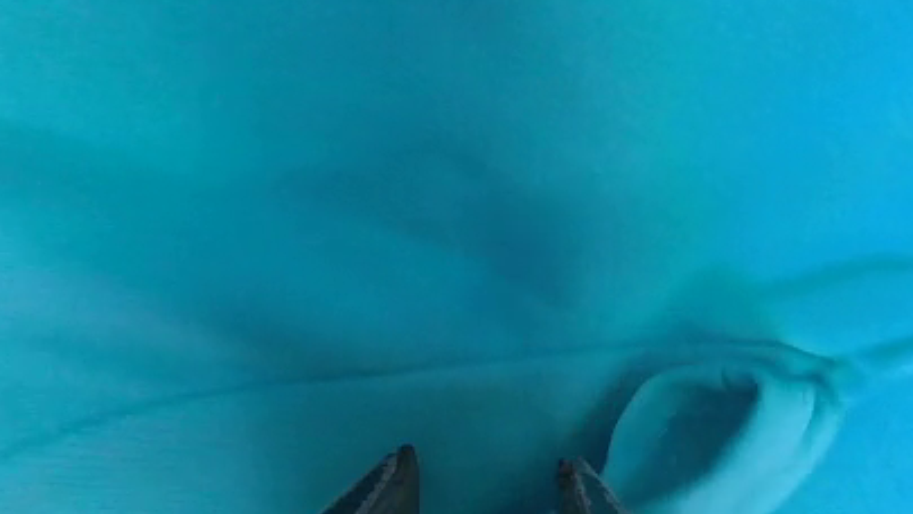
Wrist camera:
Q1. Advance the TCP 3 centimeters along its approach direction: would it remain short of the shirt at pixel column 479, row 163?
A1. Yes

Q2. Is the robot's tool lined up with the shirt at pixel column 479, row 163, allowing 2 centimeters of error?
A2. No

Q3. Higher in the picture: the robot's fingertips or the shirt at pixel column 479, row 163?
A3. The shirt at pixel column 479, row 163

